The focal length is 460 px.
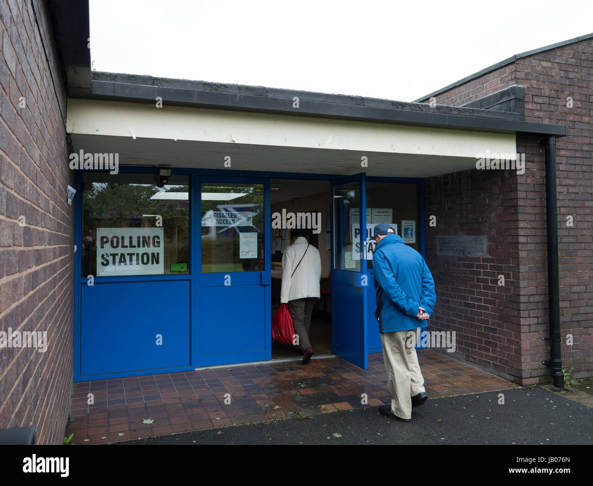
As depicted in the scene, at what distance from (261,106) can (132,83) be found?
41.9 inches

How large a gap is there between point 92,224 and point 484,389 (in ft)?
15.5

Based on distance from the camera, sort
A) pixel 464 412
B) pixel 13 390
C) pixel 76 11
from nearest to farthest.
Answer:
1. pixel 13 390
2. pixel 76 11
3. pixel 464 412

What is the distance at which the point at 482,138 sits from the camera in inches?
199

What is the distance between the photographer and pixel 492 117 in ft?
16.3

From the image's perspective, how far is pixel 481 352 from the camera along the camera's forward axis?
18.7 feet

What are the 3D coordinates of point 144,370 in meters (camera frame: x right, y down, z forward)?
(-1.79, 1.50, 5.47)

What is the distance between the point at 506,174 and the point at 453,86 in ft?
5.58

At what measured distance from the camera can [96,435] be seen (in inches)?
152

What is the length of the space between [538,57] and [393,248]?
10.1 ft

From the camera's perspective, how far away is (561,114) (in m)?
5.40

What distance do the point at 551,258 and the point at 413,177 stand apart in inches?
88.9

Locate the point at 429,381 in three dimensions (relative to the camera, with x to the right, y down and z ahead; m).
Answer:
(1.50, 1.57, 5.27)

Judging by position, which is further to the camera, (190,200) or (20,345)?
(190,200)

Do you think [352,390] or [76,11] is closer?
[76,11]

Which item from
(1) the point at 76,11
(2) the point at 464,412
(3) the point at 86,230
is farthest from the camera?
(3) the point at 86,230

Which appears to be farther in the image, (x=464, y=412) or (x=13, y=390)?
(x=464, y=412)

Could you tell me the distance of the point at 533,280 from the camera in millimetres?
5125

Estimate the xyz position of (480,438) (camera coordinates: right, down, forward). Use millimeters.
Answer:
(1510, 1605, 3811)

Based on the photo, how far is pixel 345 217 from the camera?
616cm

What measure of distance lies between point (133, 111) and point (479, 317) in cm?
453

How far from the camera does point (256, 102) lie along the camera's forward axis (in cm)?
404

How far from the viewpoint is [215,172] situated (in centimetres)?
578
